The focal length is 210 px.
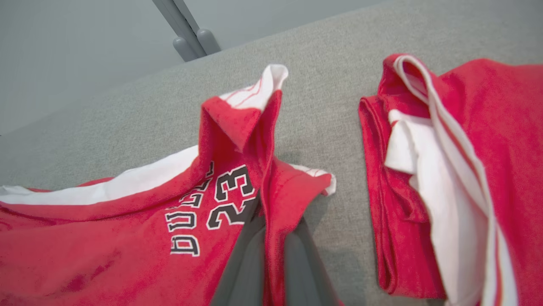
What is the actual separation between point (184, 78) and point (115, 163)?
130 millimetres

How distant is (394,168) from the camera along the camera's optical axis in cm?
12.0

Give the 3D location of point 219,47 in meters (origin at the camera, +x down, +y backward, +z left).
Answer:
(-0.340, -0.576, 0.144)

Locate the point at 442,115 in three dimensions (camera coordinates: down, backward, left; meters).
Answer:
(-0.029, -0.108, -0.090)

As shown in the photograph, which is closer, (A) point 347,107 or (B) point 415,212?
(B) point 415,212

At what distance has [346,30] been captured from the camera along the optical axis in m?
0.22

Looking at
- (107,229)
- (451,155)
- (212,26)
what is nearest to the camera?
(451,155)

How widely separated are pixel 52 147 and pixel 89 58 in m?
0.46

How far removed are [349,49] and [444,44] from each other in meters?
0.08

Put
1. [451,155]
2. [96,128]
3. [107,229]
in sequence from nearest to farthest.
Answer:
[451,155], [107,229], [96,128]

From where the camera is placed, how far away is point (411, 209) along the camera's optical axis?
11.6 centimetres

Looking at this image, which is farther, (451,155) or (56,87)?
(56,87)

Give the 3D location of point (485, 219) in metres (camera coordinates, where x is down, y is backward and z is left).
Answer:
(0.023, -0.092, -0.099)

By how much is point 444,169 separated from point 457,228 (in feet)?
0.10

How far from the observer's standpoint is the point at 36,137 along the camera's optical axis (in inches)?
12.96

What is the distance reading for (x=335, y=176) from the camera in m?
0.15

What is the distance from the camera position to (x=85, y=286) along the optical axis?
14.1 cm

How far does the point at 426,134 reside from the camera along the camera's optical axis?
11.4 centimetres

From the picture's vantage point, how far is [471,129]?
0.12m

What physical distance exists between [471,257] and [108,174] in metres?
0.29

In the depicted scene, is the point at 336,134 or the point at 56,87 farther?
the point at 56,87

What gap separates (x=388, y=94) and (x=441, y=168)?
0.207ft

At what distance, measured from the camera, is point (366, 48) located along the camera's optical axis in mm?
197
